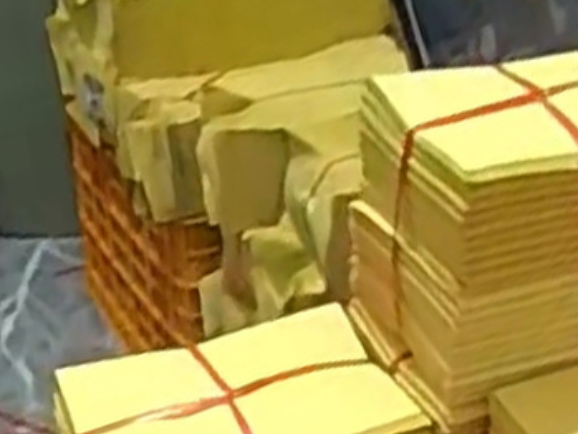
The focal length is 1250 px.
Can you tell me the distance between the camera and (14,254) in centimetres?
253.9

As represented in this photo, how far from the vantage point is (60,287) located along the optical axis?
250.4 cm

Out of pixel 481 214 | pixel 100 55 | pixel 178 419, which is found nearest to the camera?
pixel 481 214

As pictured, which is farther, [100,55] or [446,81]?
[100,55]

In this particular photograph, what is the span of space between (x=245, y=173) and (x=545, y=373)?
3.930 ft

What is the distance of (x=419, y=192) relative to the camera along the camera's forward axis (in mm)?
577

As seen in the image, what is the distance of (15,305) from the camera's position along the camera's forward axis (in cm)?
246.9

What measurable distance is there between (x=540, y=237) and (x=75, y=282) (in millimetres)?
1967

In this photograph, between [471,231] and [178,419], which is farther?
[178,419]

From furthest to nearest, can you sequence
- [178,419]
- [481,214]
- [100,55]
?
[100,55] > [178,419] > [481,214]

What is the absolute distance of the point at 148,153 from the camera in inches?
76.47

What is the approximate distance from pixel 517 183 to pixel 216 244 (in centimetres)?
138.6

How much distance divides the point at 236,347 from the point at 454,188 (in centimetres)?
18.4

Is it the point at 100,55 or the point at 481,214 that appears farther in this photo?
the point at 100,55

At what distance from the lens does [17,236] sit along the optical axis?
2.599m

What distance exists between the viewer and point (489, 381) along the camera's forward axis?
1.960 ft

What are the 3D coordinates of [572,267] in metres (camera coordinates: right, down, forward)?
(0.132, 0.024, 0.578)

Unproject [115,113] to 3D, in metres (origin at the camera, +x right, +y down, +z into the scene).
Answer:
(-0.281, -0.168, 2.062)

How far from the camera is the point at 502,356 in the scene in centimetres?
59.3

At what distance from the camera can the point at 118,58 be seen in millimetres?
2032

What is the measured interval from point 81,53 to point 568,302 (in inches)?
70.69

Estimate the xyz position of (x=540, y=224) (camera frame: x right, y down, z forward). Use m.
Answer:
(0.113, 0.003, 0.557)

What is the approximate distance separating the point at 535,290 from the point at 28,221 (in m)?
2.135
